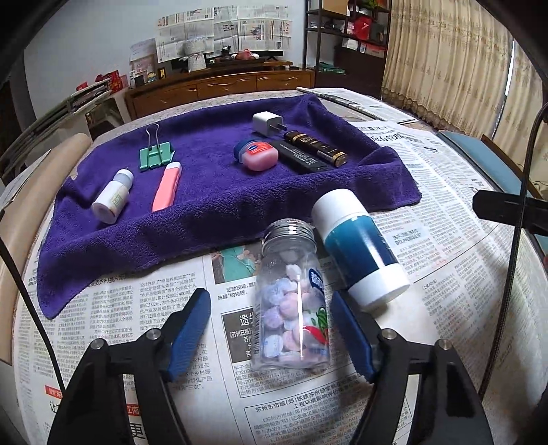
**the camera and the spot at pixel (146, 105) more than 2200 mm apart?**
no

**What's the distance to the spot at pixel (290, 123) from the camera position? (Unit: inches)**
around 10.6 in

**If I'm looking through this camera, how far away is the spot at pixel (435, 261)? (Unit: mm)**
around 136 mm

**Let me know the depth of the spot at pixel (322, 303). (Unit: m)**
around 0.096 m

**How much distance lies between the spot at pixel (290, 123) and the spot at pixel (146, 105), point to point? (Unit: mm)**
around 1930 mm

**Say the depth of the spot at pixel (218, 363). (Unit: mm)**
around 98 mm

